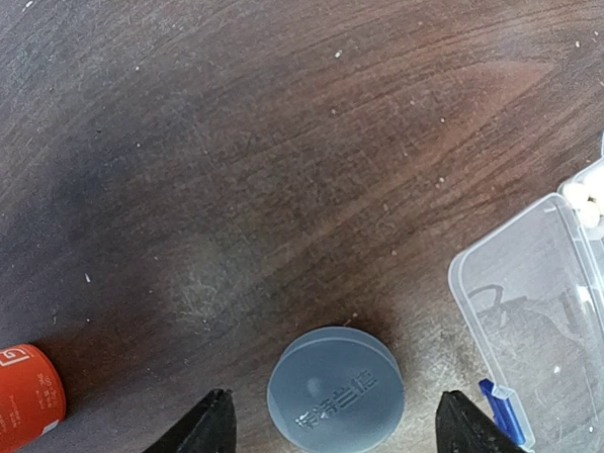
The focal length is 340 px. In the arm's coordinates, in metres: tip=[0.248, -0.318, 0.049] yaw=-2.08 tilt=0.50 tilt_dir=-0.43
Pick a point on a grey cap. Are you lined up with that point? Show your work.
Grey cap: at (336, 390)
Going straight down, the gripper lands at: (338, 387)
Offset right in the picture ≈ 0.000 m
Offset up in the picture ≈ -0.001 m
Picture right, in the arm's axes = (cos(yaw), sin(yaw)) = (cos(-2.08), sin(-2.08)) = (-0.487, -0.873)
Picture up, in the arm's axes = (-sin(yaw), cos(yaw)) = (0.873, -0.487)
Move = offset right × picture right + offset up × picture up = 0.000 × (-0.487, -0.873) + (-0.001) × (0.873, -0.487) = (-0.001, 0.000) m
Target = tip + move = (0.248, -0.318) + (-0.001, 0.000) = (0.247, -0.318) m
Distance to move = √((-0.001)² + 0.000²) = 0.001 m
Lined up (within 0.02 m)? 0.001 < 0.02, so yes
